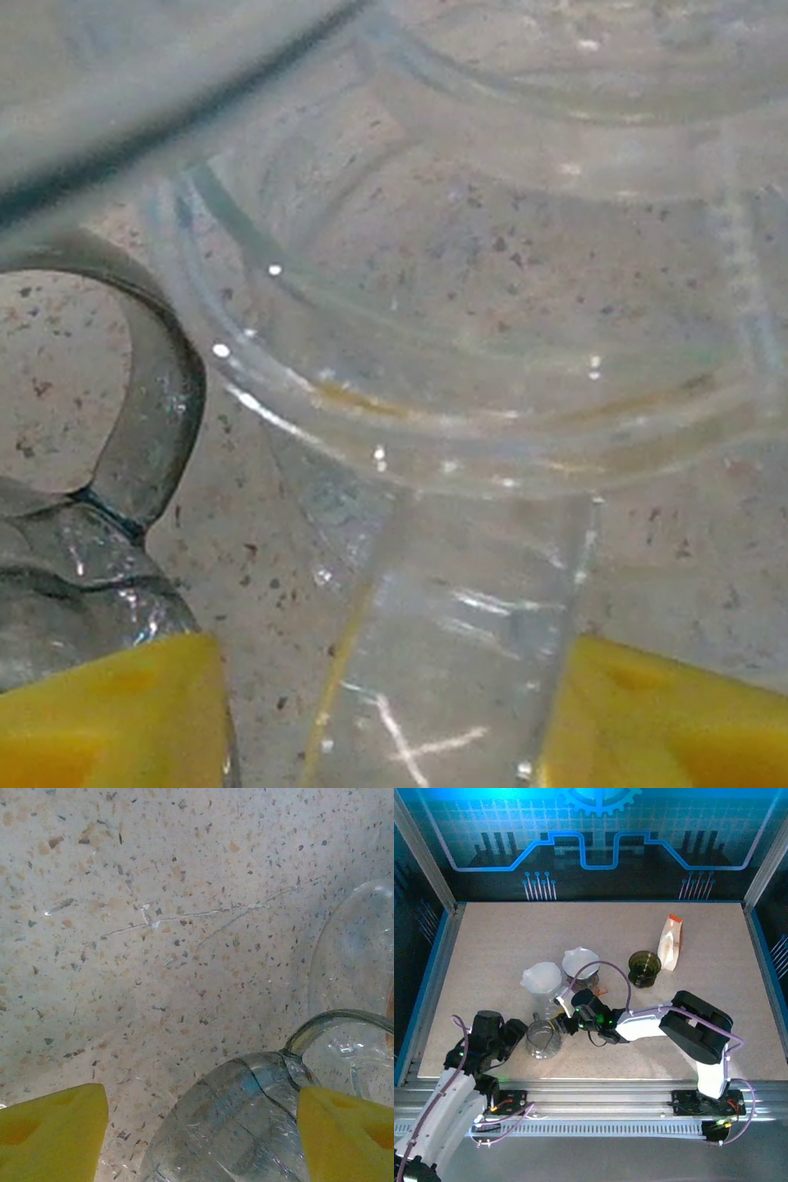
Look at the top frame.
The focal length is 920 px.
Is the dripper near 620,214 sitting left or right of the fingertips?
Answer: My answer: right.
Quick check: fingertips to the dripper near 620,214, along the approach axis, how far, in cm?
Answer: The dripper near 620,214: 9.8 cm.
